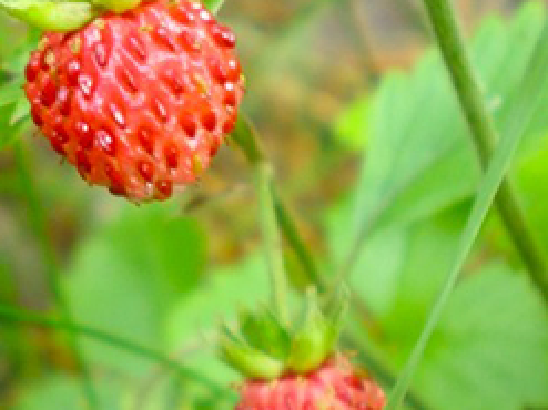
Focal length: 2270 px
Any idea how wide the ripe red strawberry at pixel 138,94 is (inches)?
Answer:
0.5 inches
